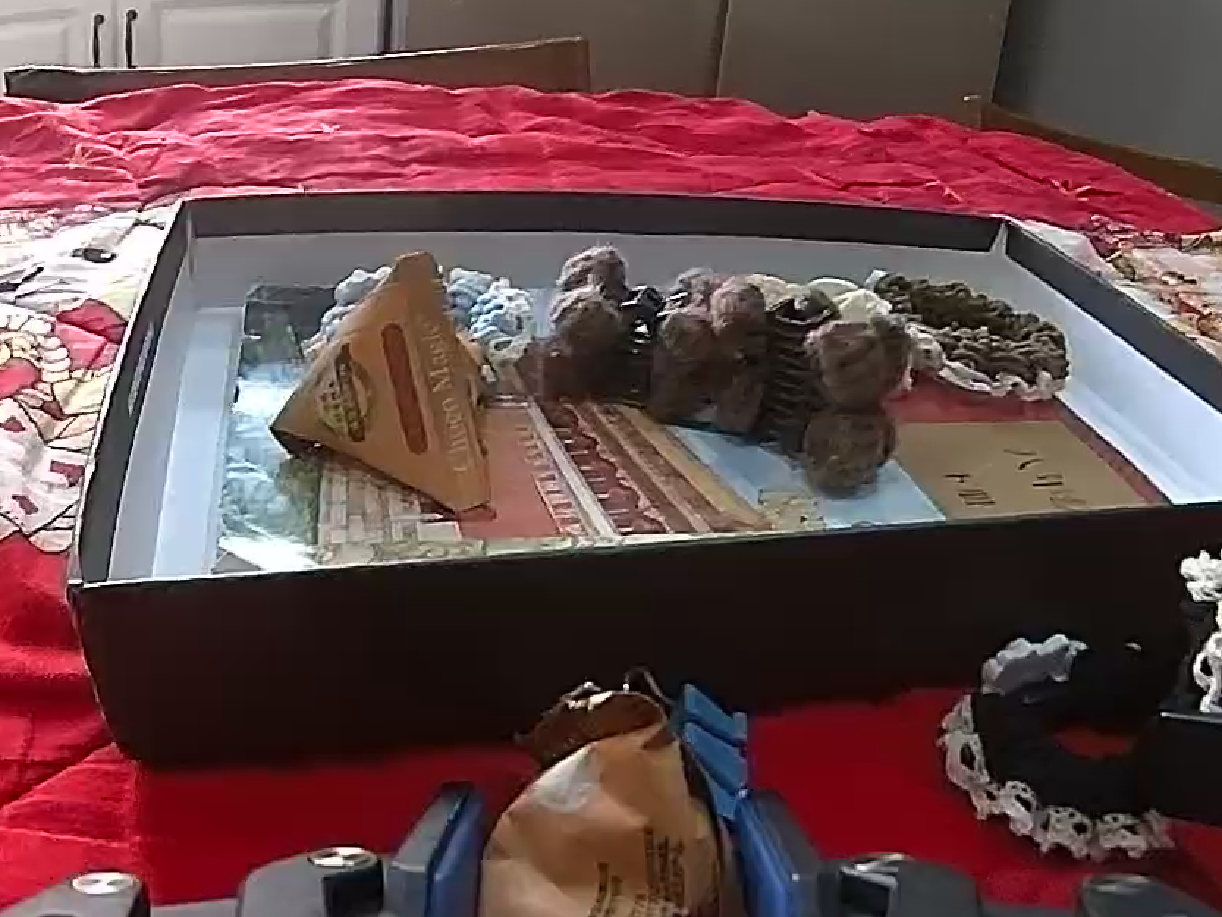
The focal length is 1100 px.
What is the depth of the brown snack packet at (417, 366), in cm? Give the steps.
Real size ≈ 4.3 cm
Opposite edges: (377, 470), (444, 298)
Apparent size = √((444 − 377)² + (470 − 298)²) = 185 px
Distance = focal length × real size ÷ apparent size = 1100 × 4.3 ÷ 185 = 25.6 cm
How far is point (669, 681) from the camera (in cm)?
20.5
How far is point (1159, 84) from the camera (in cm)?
127.5
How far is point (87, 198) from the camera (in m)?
0.445
